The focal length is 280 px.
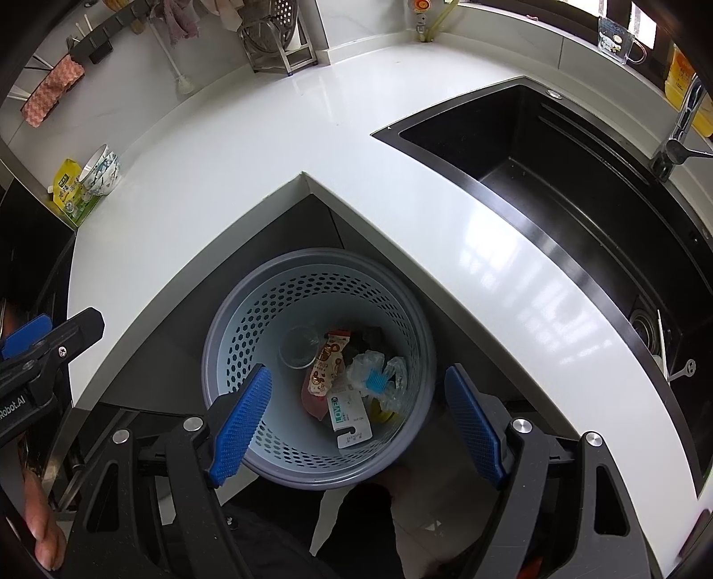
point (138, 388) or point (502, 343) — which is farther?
point (138, 388)

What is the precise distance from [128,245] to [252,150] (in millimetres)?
243

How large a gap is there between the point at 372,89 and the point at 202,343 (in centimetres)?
49.2

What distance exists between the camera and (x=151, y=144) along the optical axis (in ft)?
1.569

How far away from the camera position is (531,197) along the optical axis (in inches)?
17.76

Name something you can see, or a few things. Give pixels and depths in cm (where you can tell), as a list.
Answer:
- white card package (350,413): 38.4 cm
- snack wrapper (327,363): 42.8 cm
- clear cup (299,346)
- faucet (677,133)
- black sink (557,178): 42.2 cm
- grey perforated trash basket (249,321): 35.1 cm

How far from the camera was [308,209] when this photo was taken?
0.332 metres

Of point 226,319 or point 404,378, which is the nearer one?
point 226,319

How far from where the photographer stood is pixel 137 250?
294mm

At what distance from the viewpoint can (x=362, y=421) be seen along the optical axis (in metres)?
0.373

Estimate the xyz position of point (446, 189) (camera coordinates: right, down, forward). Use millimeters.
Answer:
(85, -109, 237)

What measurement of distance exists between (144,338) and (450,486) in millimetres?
1032

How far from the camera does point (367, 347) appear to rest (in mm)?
437

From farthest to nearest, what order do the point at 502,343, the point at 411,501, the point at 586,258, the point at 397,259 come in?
the point at 411,501 → the point at 586,258 → the point at 397,259 → the point at 502,343

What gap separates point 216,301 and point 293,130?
0.262 meters

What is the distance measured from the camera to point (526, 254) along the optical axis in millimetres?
200

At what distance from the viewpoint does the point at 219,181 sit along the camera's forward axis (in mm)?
308

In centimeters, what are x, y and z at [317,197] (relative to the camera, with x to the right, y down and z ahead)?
(-4.7, -12.5, 30.2)
